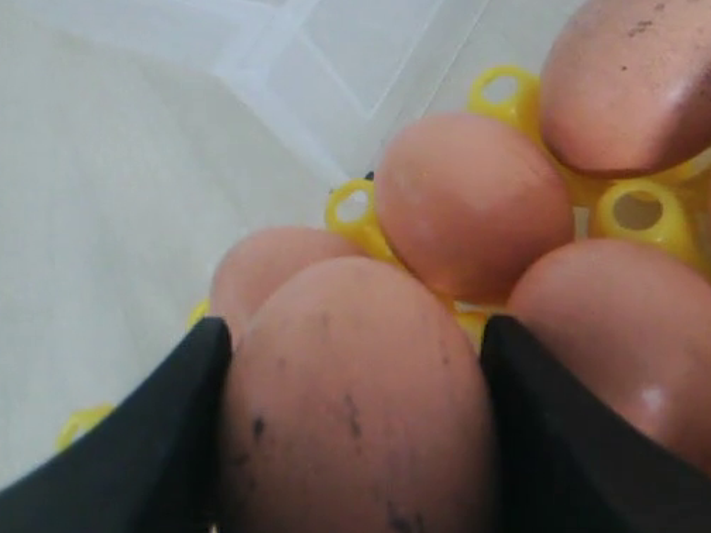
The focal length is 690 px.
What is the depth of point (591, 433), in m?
0.08
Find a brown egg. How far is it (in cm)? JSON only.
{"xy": [357, 429], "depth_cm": 8.5}
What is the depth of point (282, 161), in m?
0.26
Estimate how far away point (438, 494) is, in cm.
8.3
